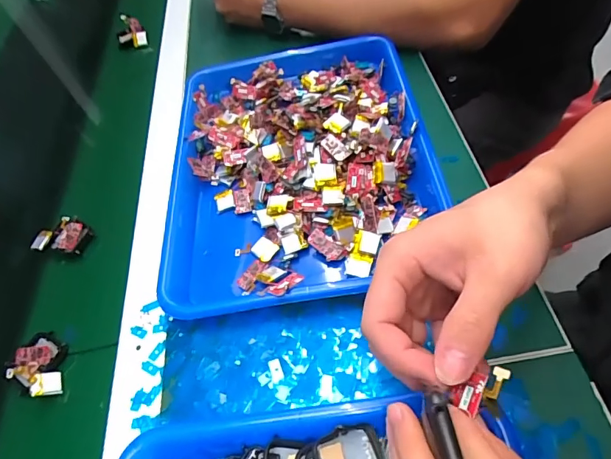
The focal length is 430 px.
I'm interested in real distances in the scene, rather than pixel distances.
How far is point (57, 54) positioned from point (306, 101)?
3.013 ft

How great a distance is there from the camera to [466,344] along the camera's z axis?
0.642 ft

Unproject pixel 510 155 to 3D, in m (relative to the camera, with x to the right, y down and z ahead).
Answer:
(0.352, -0.127, 0.741)

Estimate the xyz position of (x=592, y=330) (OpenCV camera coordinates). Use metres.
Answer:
(0.246, 0.086, 0.369)

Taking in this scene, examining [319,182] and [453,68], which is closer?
[319,182]

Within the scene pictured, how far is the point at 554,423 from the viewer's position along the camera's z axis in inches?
10.78

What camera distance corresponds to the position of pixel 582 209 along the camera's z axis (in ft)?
0.896

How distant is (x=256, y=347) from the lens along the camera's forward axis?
33.9 centimetres

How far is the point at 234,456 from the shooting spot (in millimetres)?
285

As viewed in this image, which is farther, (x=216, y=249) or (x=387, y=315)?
(x=216, y=249)

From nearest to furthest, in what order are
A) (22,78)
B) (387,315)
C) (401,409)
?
(401,409)
(387,315)
(22,78)

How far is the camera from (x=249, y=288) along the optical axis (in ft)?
1.188

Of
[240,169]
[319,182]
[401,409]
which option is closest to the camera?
[401,409]

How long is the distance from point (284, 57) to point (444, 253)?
383 millimetres

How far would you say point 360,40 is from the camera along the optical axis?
507mm

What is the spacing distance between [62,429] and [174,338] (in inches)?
5.83

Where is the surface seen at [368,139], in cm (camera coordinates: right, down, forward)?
(5.6, -8.1, 38.8)

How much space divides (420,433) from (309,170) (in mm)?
265

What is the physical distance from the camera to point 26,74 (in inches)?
42.89

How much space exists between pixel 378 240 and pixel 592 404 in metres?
0.182

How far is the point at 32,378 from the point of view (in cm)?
34.3

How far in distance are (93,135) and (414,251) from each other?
1249mm

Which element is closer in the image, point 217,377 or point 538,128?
point 217,377
